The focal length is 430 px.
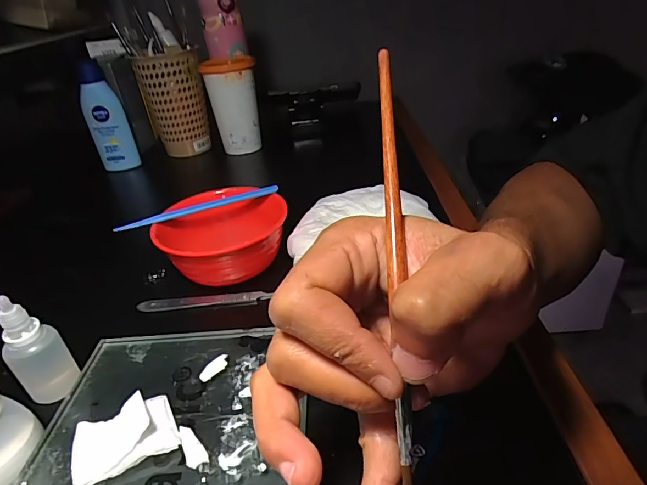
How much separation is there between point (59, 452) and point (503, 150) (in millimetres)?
1083

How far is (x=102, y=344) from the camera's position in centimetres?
30.4

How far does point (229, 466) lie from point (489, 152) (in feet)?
3.401

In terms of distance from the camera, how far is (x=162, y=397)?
9.99 inches

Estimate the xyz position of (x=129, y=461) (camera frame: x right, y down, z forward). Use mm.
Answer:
(-98, 111, 218)

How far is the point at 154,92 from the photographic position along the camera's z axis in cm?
59.7

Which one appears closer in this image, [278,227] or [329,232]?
[329,232]

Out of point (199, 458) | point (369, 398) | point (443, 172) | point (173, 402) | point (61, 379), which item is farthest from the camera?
point (443, 172)

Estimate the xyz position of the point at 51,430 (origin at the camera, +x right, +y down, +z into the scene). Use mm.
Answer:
(-158, 109, 251)

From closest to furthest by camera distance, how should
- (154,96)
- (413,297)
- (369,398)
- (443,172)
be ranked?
(413,297)
(369,398)
(154,96)
(443,172)

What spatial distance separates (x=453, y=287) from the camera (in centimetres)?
13.0

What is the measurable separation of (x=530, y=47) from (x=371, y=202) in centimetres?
84.4

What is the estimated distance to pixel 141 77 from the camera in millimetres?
587

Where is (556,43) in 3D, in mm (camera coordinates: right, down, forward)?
(536, -459, 993)

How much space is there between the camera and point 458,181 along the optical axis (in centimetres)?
119.6

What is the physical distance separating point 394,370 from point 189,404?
0.163 meters

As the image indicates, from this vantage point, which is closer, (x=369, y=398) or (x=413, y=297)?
(x=413, y=297)

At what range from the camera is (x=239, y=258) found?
12.88 inches

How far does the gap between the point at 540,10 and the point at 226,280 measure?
944 mm

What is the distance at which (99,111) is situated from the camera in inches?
22.84

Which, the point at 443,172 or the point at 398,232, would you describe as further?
the point at 443,172

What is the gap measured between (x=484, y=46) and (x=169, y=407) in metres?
0.966

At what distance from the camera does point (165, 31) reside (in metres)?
0.703
